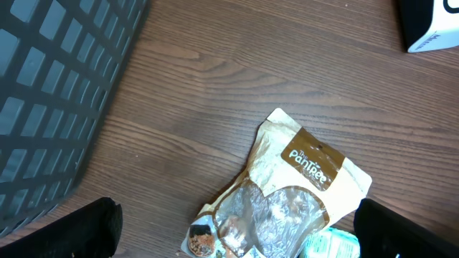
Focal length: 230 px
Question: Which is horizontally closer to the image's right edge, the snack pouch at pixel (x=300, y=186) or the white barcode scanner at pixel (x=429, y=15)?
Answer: the white barcode scanner

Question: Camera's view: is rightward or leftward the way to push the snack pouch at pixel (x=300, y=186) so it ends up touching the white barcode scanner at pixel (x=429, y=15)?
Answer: rightward

